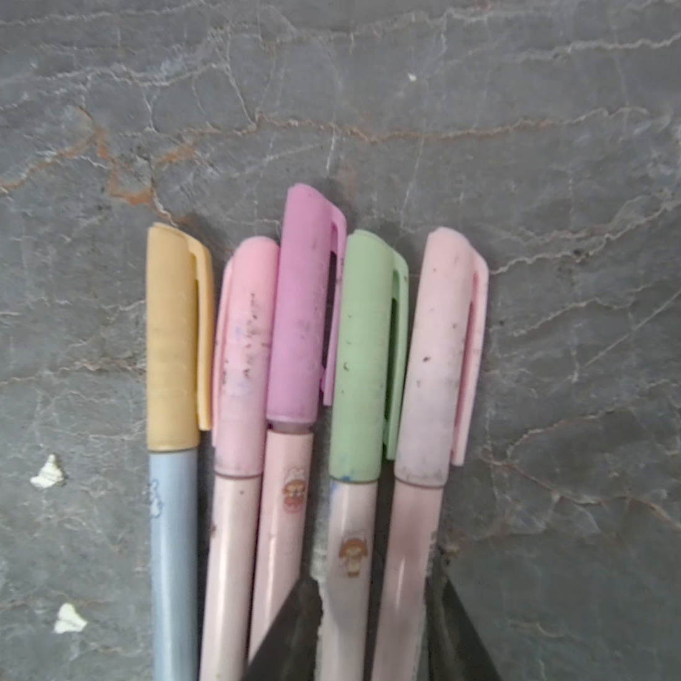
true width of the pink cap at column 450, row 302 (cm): 1.8
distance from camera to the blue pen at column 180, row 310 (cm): 11.3
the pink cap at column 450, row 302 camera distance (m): 0.101
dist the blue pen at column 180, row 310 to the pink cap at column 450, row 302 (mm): 71
